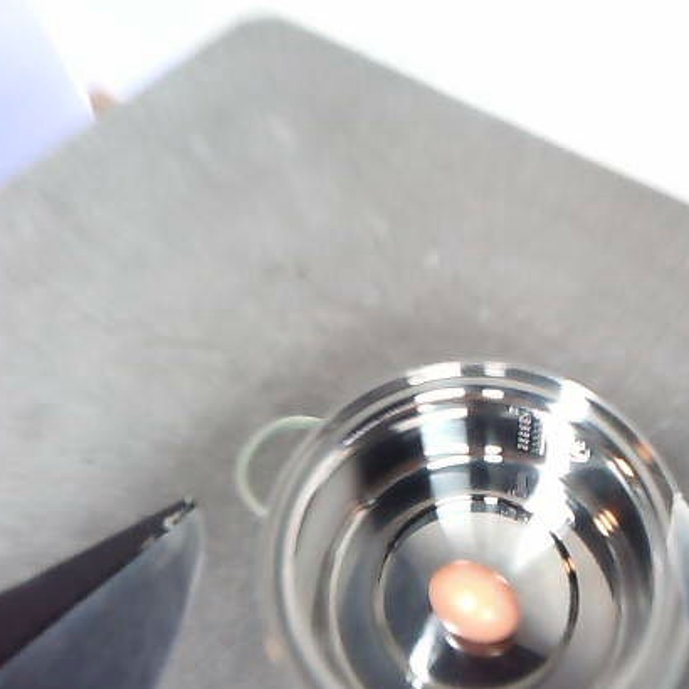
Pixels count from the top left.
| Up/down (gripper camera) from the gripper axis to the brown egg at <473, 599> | Down. |
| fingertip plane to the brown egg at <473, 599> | 26.9 centimetres. |
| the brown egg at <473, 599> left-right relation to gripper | Right. |
